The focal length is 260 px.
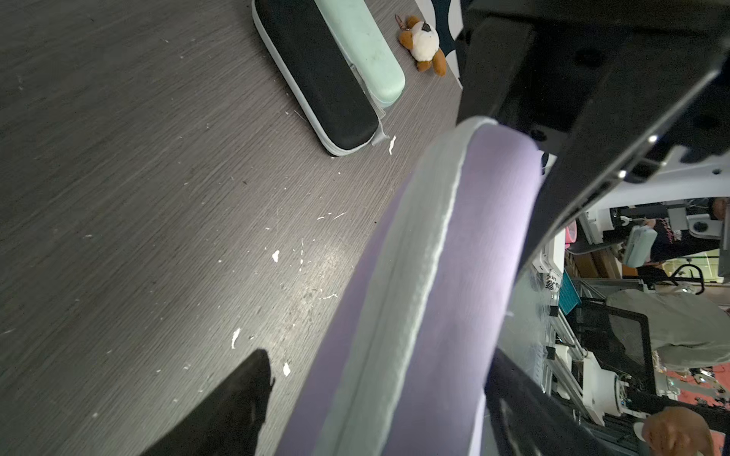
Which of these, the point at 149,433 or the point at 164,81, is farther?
the point at 164,81

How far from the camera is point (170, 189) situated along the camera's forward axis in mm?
212

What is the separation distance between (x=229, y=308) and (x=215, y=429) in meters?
0.189

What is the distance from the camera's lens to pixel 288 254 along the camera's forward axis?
269 millimetres

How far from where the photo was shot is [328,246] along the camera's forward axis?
30.0cm

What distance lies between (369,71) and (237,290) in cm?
27.5

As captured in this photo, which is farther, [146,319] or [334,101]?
[334,101]

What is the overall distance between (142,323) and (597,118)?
11.17 inches

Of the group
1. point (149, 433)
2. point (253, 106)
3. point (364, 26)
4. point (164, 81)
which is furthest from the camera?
point (364, 26)

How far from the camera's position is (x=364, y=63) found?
1.030ft

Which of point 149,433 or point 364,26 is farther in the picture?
point 364,26

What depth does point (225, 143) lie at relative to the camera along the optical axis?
242 mm

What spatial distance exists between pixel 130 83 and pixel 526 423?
31.1cm

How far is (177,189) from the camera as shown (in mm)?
214

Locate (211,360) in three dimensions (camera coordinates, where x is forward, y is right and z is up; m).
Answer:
(0.214, -0.134, -0.111)

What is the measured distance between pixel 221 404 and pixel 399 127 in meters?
0.397

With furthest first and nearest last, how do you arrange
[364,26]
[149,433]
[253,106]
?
[364,26] > [253,106] > [149,433]

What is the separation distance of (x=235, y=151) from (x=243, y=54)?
100 millimetres

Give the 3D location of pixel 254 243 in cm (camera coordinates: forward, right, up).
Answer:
(24.9, -11.4, -2.1)

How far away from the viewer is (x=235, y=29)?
0.860 ft

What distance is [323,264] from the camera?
293 mm

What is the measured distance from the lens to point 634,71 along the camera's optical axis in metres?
0.073

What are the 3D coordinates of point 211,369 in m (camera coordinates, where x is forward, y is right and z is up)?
(0.213, -0.134, -0.117)
